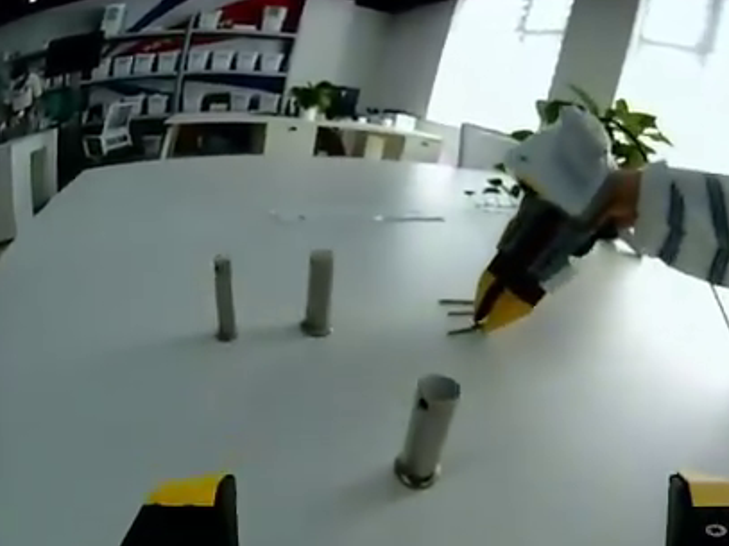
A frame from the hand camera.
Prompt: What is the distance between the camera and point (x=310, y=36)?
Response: 449.8 cm

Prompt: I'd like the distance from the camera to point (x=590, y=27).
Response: 214.0 cm

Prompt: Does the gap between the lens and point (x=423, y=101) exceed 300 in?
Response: nope

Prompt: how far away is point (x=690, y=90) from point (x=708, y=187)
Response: 247.8 cm

